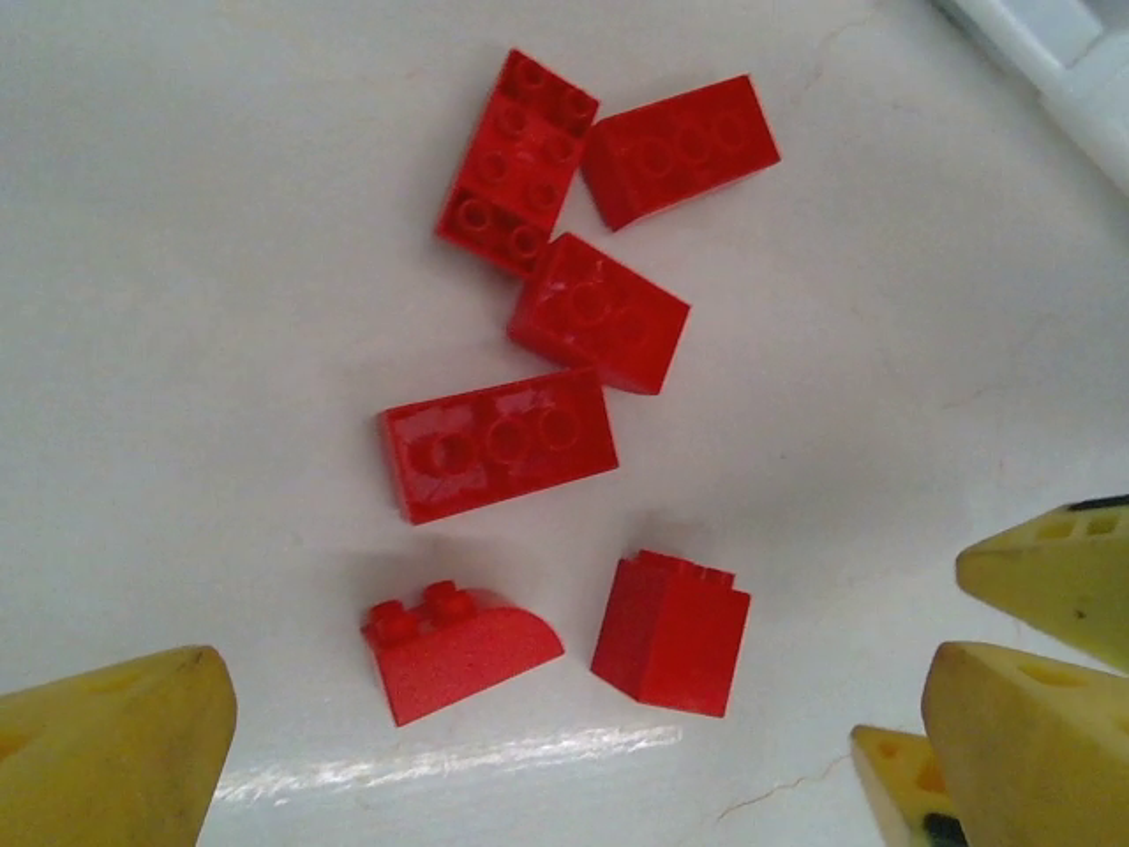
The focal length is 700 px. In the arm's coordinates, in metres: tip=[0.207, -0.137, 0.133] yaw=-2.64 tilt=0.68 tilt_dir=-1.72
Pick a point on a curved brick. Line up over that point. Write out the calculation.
Curved brick: at (456, 648)
Going straight down, the gripper lands at: (396, 574)
Offset right in the image ≈ 0.009 m
Offset up in the image ≈ -0.015 m
Image right, in the arm's axes = (cos(yaw), sin(yaw)) = (cos(-2.64), sin(-2.64)) = (-0.877, -0.481)
Image up, in the arm's axes = (-sin(yaw), cos(yaw)) = (0.481, -0.877)
Move = offset right × image right + offset up × image up = 0.009 × (-0.877, -0.481) + (-0.015) × (0.481, -0.877) = (-0.015, 0.009) m
Target = tip + move = (0.207, -0.137) + (-0.015, 0.009) = (0.192, -0.128) m
Length of the move = √((-0.015)² + 0.009²) = 0.017 m
Lined up before the move (within 0.02 m)? 0.017 < 0.02, so yes
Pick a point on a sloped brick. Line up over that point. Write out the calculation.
Sloped brick: at (671, 629)
Going straight down, the gripper lands at: (396, 574)
Offset right in the image ≈ 0.073 m
Offset up in the image ≈ -0.016 m
Image right, in the arm's axes = (cos(yaw), sin(yaw)) = (cos(-2.64), sin(-2.64)) = (-0.877, -0.481)
Image up, in the arm's axes = (-sin(yaw), cos(yaw)) = (0.481, -0.877)
Move = offset right × image right + offset up × image up = 0.073 × (-0.877, -0.481) + (-0.016) × (0.481, -0.877) = (-0.072, -0.021) m
Target = tip + move = (0.207, -0.137) + (-0.072, -0.021) = (0.135, -0.158) m
Length of the move = √((-0.072)² + (-0.021)²) = 0.075 m
Lined up before the move (within 0.02 m)? 0.075 ≥ 0.02, so no
